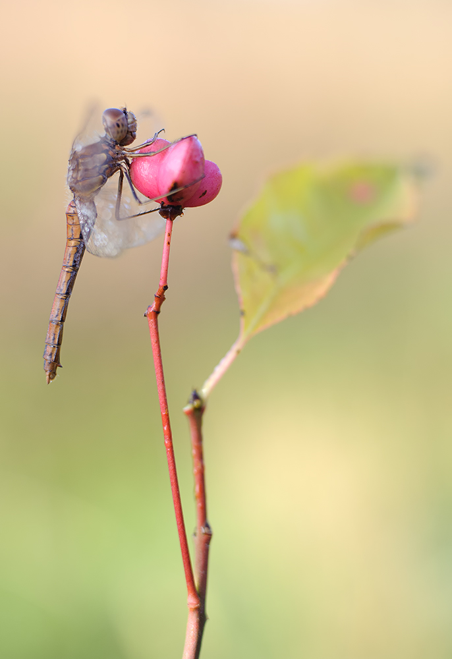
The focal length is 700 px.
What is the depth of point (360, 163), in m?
0.092
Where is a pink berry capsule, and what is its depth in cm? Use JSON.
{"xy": [169, 171], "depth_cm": 8.9}
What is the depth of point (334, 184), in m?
0.093
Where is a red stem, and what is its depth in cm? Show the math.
Pixel: (166, 424)
Opposite edges: (169, 219), (189, 618)
Span in the image = sqrt((189 - 169)**2 + (618 - 219)**2) = 400 px
Actual span ~ 4.5 cm
Depth = focal length * actual span / span in the image = 700 * 4.5 / 400 = 7.9 cm
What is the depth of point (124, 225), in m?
0.113
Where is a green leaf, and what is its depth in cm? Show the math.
Pixel: (311, 234)
Opposite edges: (239, 296), (393, 165)
Span in the image = sqrt((393 - 239)**2 + (296 - 165)**2) = 202 px
Actual span ~ 2.7 cm
Depth = focal length * actual span / span in the image = 700 * 2.7 / 202 = 9.4 cm
